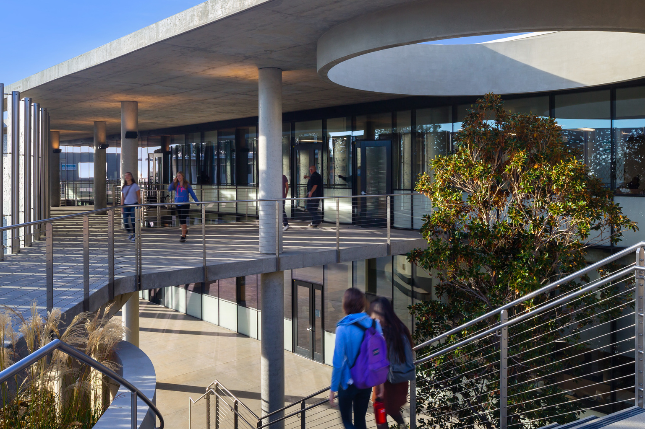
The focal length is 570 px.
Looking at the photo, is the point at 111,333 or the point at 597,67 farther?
the point at 597,67

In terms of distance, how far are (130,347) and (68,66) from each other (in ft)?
25.6

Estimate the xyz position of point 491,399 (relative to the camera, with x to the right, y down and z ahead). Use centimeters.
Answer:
(213, 235, 730)

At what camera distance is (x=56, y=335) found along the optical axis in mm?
3832

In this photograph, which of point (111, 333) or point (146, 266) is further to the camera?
point (146, 266)

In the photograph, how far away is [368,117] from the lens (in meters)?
15.5

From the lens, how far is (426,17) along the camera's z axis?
696 centimetres

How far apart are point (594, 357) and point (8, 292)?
960cm

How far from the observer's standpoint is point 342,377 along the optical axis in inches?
167

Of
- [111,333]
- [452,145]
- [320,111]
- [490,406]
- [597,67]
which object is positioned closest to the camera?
[111,333]

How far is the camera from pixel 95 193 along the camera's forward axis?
20133 mm

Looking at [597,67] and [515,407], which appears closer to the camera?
[515,407]

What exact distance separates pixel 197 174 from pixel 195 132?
68.9 inches

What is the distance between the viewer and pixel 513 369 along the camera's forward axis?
7054 mm

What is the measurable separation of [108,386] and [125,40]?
6397mm

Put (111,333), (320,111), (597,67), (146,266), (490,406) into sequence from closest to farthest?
(111,333)
(490,406)
(146,266)
(597,67)
(320,111)

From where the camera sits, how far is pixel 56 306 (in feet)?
18.9

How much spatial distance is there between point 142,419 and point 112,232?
13.0 feet

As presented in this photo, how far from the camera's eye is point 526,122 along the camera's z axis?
802 cm

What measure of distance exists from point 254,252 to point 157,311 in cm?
1399

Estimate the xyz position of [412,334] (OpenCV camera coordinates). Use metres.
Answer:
(1.74, 2.34, 11.12)

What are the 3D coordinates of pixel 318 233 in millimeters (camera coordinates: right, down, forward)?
(-95, 446, 13637)

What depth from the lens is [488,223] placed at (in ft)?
25.5
